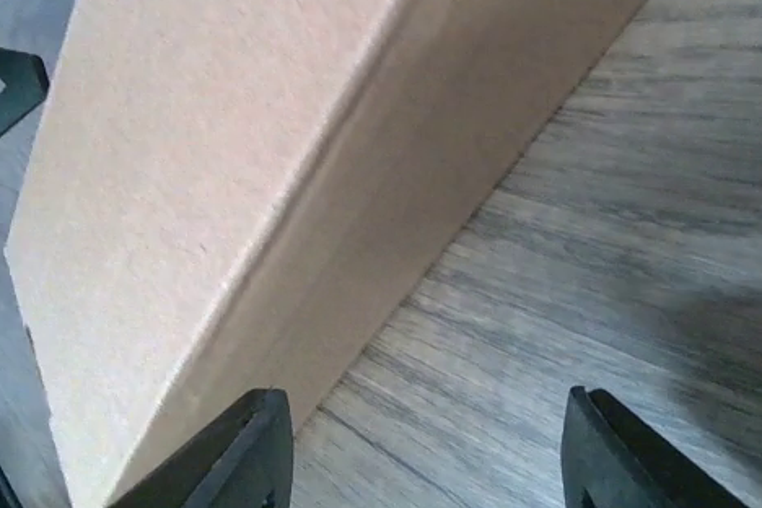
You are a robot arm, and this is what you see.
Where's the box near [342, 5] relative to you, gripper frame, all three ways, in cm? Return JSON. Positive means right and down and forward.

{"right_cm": -1.2, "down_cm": -5.8, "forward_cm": 1.8}

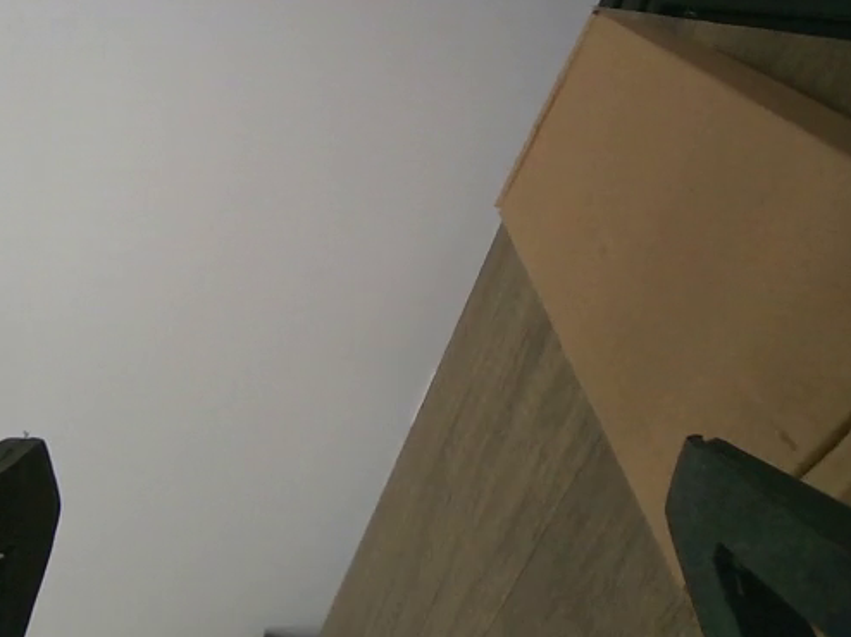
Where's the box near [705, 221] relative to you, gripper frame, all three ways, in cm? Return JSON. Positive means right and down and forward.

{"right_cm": 8.6, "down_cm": -0.5, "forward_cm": 8.2}

